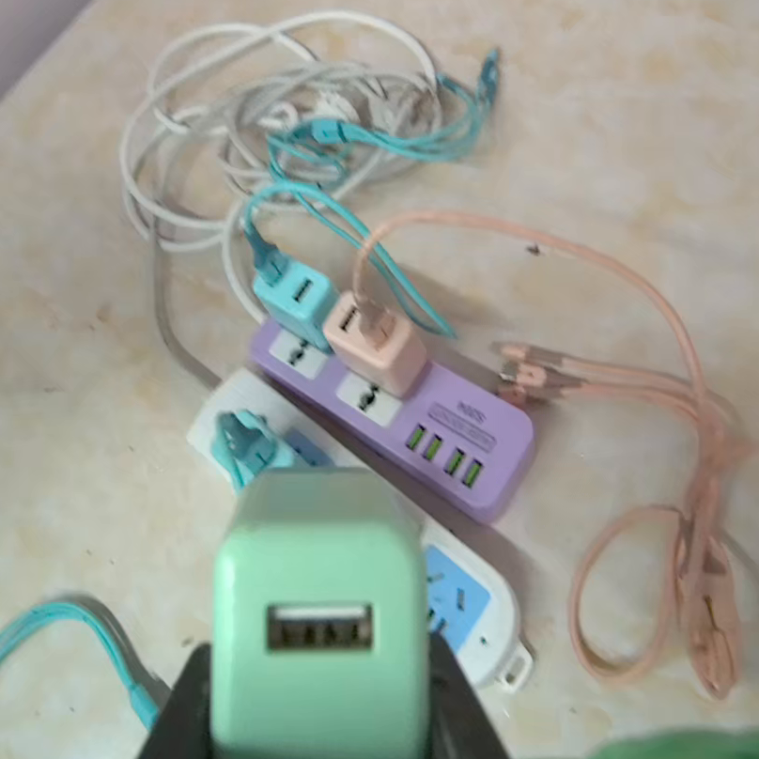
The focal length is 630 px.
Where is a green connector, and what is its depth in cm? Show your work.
Location: (321, 701)
Edges: (212, 685), (426, 685)
Size in the image = 426 - 212 = 214 px
True size ≈ 2.5 cm
Depth = focal length × true size / size in the image = 630 × 2.5 / 214 = 7.4 cm
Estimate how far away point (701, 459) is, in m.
0.293
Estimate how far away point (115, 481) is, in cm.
38.7
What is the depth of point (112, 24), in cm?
63.1
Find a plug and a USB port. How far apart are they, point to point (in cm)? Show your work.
Plug: at (372, 336), depth ≈ 27.6 cm
USB port: at (302, 627), depth ≈ 7.5 cm
Difference in the image plane ≈ 3.6 cm
Depth difference = 27.6 - 7.5 = 20.1 cm
Total distance = √(difference in the image plane² + depth difference²) = √(3.6² + 20.1²) = 20.4 cm
